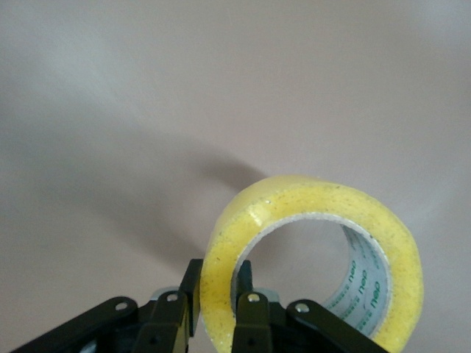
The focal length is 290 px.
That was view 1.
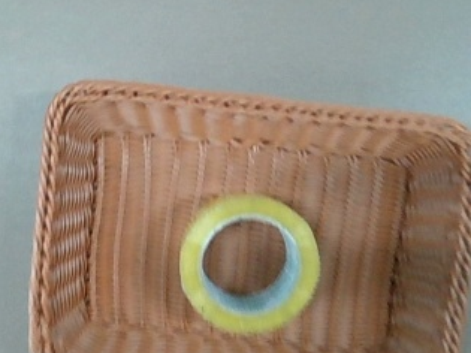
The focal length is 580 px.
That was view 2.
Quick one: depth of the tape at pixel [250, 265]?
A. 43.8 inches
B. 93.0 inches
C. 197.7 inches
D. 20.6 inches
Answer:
D. 20.6 inches
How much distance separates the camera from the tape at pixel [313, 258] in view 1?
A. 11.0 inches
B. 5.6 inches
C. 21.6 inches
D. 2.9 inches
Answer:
A. 11.0 inches
